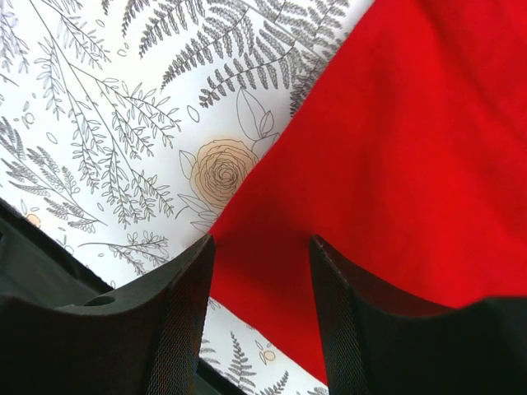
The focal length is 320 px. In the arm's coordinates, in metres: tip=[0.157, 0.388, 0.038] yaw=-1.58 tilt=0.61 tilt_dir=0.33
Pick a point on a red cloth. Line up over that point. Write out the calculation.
Red cloth: at (399, 162)
Spot straight below the gripper: (268, 229)
Gap right in the image ≈ 0.060 m
Gap up in the image ≈ 0.037 m
Image right, in the arm's axes = (cos(yaw), sin(yaw)) = (cos(-1.58), sin(-1.58)) = (-0.009, -1.000)
Image up, in the arm's axes = (-sin(yaw), cos(yaw)) = (1.000, -0.009)
Move = gap right × image right + gap up × image up = 0.060 × (-0.009, -1.000) + 0.037 × (1.000, -0.009) = (0.036, -0.060) m
New position = tip + move = (0.157, 0.388) + (0.036, -0.060) = (0.193, 0.328) m
Distance to move = √(0.036² + (-0.060)²) = 0.070 m
Lined up before moving (within 0.02 m)? 0.070 ≥ 0.02, so no
